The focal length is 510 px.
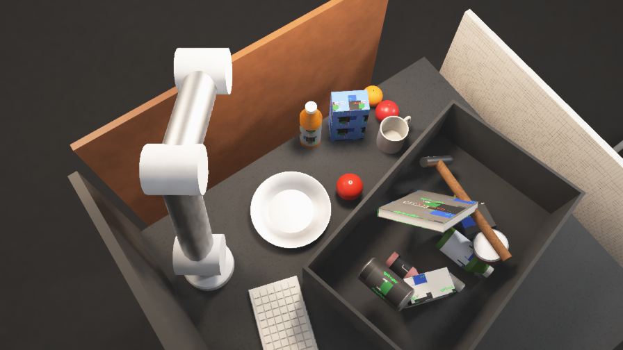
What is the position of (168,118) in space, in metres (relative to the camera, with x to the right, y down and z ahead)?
(-0.398, -0.158, 1.411)

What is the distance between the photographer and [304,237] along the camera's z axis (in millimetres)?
1356

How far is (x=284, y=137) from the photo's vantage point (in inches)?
78.01

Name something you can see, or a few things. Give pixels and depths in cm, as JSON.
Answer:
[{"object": "box", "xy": [348, 114], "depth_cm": 134.5}, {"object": "plate", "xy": [290, 210], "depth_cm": 139.6}, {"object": "can", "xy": [386, 284], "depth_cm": 115.4}]

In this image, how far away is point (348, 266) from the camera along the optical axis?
1.34 m

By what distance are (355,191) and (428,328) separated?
0.40 meters

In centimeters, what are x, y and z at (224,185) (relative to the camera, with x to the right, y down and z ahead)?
(-24.6, 2.8, 142.7)

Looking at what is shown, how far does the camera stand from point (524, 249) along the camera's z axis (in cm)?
136.1

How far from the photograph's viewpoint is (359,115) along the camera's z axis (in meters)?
1.35

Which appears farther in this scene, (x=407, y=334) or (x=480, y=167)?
(x=480, y=167)

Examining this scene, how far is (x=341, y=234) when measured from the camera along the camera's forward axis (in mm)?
1261

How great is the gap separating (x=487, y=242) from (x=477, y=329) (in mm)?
214

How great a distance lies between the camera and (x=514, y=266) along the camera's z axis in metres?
1.32

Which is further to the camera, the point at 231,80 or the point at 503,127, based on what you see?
the point at 503,127

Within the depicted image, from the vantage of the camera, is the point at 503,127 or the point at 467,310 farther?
the point at 503,127

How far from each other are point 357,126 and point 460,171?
327mm

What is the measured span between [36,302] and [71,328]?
0.653 ft

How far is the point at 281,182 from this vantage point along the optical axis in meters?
1.42
